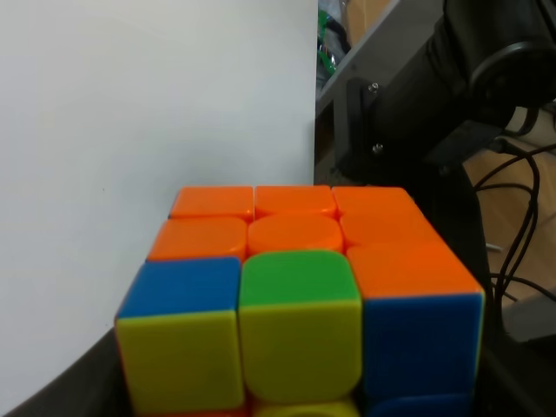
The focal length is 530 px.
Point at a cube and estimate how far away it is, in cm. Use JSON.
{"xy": [300, 301], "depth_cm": 7.8}
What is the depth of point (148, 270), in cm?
9.0
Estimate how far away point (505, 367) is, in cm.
7.9
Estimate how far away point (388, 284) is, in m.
0.081
